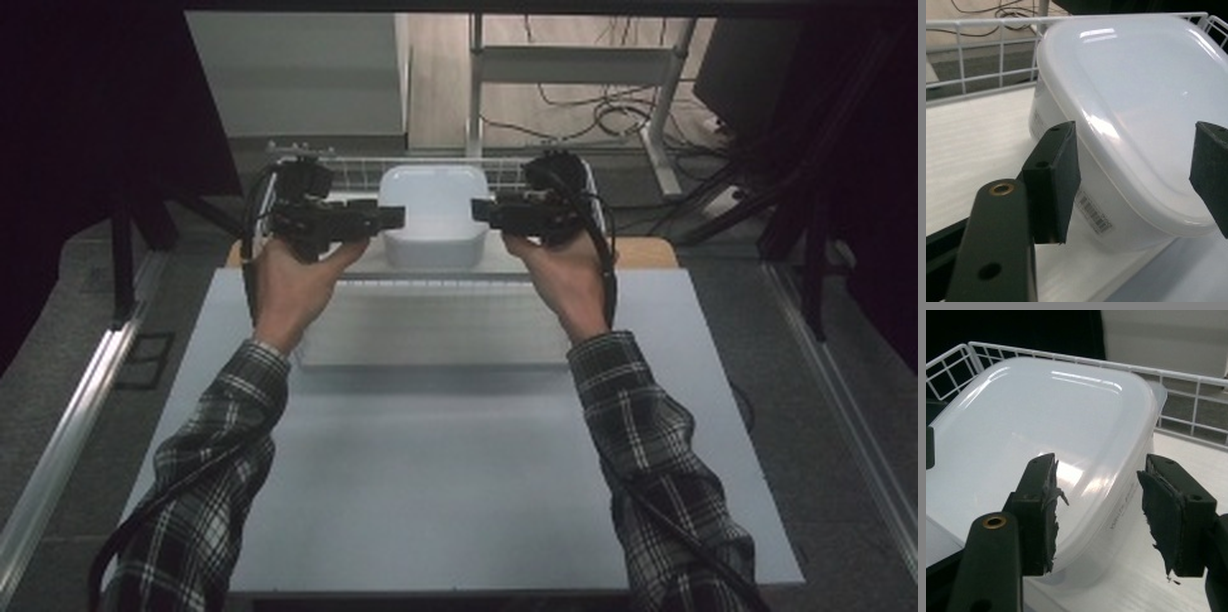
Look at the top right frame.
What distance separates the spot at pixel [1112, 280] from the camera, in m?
Around 0.318 metres.

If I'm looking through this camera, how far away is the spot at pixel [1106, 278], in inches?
Maybe 12.5 inches.

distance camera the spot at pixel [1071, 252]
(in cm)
33.0 centimetres.

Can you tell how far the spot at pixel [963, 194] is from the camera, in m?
Somewhere near 0.365 metres.

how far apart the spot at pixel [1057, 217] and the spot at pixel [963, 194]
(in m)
It comes to 0.310 metres.

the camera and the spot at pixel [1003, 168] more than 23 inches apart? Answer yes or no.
no

